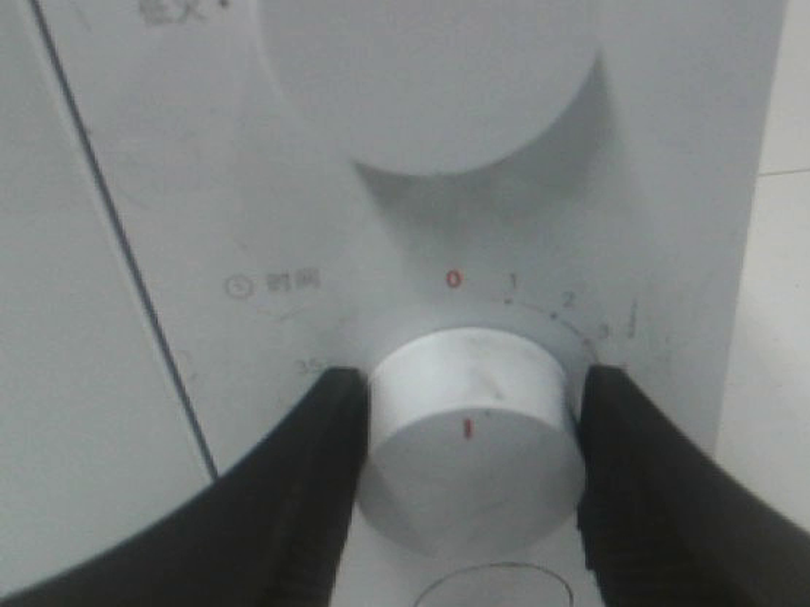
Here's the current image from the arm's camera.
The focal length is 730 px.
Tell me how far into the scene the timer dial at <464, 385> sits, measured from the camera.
10.8 cm
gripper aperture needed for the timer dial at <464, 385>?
3.1 cm
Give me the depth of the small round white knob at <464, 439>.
10.8 cm
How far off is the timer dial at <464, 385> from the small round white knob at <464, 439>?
0.8 cm
